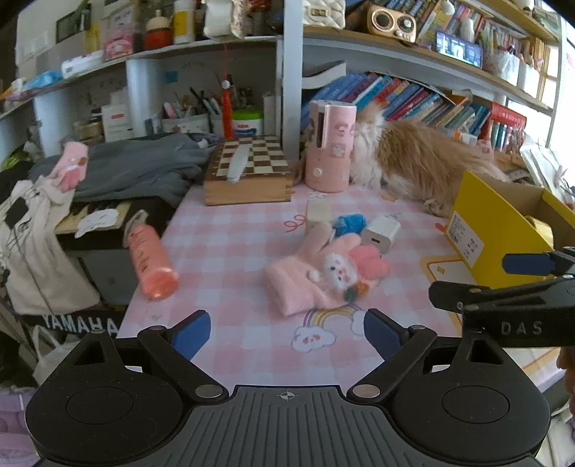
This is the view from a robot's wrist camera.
* **point (321, 137) vs point (137, 316) farther:** Point (321, 137).
* **point (69, 318) depth value:** 64 centimeters.
* **point (89, 104) range from camera:** 68 centimeters.
* **point (509, 244) range from camera:** 24 centimeters.
* **point (364, 283) range from camera:** 27 centimeters.
* **line length point (509, 244) to point (69, 318):** 108 centimeters.
* **distance between point (321, 137) and point (449, 164):** 25 centimeters.
* **camera-to-point (449, 164) distance:** 43 centimeters.
